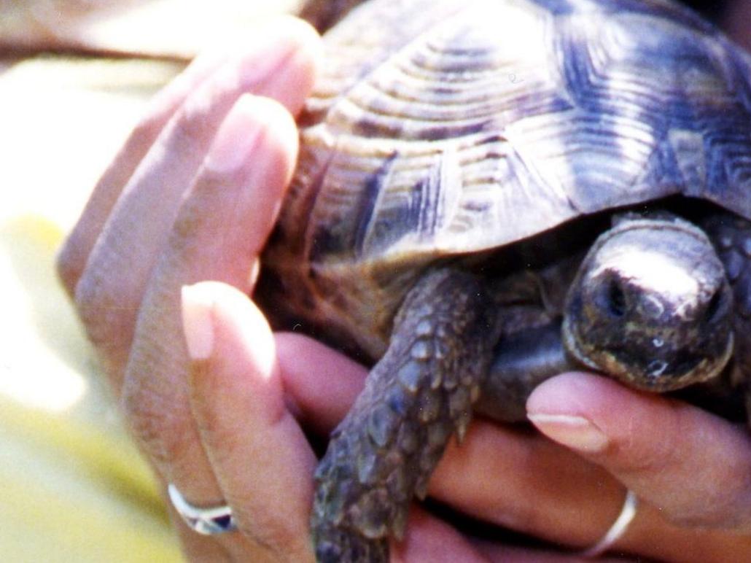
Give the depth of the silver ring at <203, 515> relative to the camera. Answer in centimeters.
27.7 cm from the camera.
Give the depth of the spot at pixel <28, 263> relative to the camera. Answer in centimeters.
30.9 cm from the camera.
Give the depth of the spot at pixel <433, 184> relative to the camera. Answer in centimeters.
25.4 cm from the camera.
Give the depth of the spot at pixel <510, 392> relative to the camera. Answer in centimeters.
25.8 cm from the camera.
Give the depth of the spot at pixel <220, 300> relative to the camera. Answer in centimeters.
24.8 cm from the camera.
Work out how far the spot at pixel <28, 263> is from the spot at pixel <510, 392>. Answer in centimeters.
Best guess: 11.5 cm.
